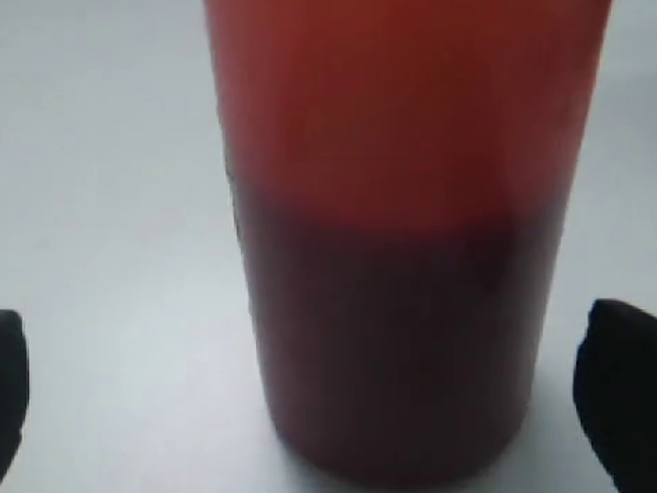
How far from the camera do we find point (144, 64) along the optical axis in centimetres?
32.9

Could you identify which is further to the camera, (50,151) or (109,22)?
(109,22)

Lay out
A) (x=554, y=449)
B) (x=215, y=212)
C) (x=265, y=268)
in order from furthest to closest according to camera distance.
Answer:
(x=215, y=212) > (x=554, y=449) > (x=265, y=268)

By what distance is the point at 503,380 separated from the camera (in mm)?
150

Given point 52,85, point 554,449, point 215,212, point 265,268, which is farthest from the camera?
point 52,85

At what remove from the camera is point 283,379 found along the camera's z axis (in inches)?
6.16

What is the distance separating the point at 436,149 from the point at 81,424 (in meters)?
0.126

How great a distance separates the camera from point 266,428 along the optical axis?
0.178 m

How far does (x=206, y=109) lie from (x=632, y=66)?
192 millimetres

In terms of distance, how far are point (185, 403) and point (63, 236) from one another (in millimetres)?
87

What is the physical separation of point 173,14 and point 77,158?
0.141 meters

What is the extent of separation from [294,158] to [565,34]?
0.146 feet

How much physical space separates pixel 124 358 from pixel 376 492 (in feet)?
0.259

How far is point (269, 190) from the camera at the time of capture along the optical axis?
0.392 ft

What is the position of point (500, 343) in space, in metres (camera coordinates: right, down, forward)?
(0.034, 0.019, 0.140)

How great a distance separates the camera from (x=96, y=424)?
0.588 feet

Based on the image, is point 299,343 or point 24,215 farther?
point 24,215

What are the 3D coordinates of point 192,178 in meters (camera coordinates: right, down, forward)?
(-0.052, -0.026, 0.258)

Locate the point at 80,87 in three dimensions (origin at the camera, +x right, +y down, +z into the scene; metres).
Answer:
(-0.117, -0.075, 0.314)

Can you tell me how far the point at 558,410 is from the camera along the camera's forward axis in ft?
0.591

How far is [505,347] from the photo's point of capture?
0.466 ft

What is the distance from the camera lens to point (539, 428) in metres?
0.176
